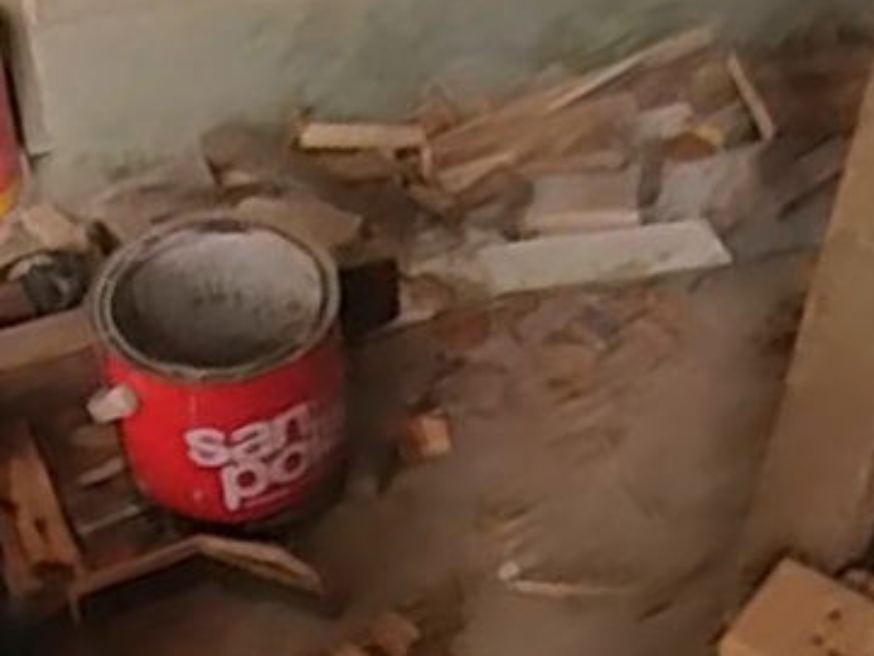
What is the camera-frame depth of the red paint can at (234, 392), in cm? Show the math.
Edges: (217, 215), (217, 531)
Actual span parallel to the image plane: about 20.2 cm
Span in pixels = 531 - 215 = 316 px
Focal length: about 1680 px
Depth = focal length * actual span / span in pixels = 1680 * 20.2 / 316 = 107.4 cm
